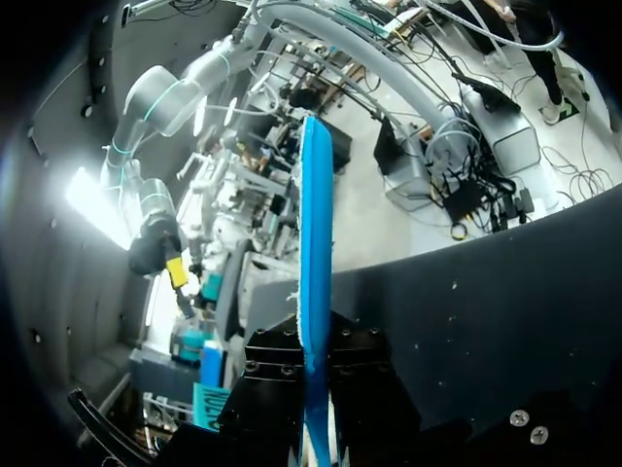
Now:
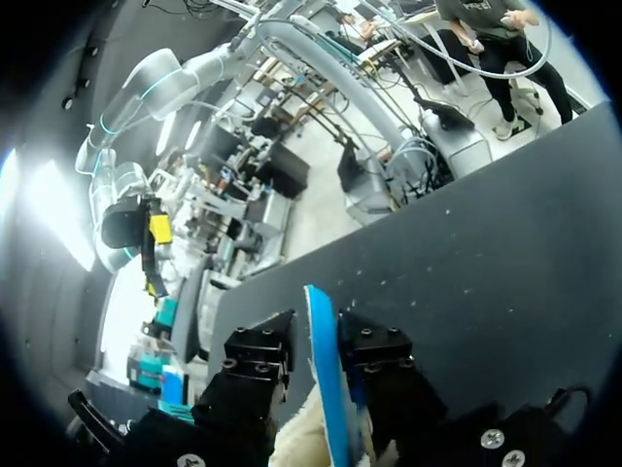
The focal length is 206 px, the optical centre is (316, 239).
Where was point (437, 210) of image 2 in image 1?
[445, 278]
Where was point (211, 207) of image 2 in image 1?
[252, 185]
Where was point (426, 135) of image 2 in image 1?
[468, 113]
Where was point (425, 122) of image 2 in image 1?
[466, 99]
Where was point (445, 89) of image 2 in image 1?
[486, 60]
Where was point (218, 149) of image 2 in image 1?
[255, 127]
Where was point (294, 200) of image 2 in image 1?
[338, 175]
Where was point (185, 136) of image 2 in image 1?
[222, 114]
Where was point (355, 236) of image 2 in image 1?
[361, 276]
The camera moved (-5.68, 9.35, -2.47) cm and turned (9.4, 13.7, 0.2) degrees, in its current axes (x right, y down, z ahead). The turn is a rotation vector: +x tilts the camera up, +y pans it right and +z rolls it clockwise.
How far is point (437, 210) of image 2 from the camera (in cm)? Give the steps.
In image 1: (445, 278)
Lens distortion: too large to triangulate
Estimated depth: about 19.7 cm
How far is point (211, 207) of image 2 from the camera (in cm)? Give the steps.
In image 1: (252, 185)
Lens distortion: too large to triangulate
Estimated depth: about 197.0 cm
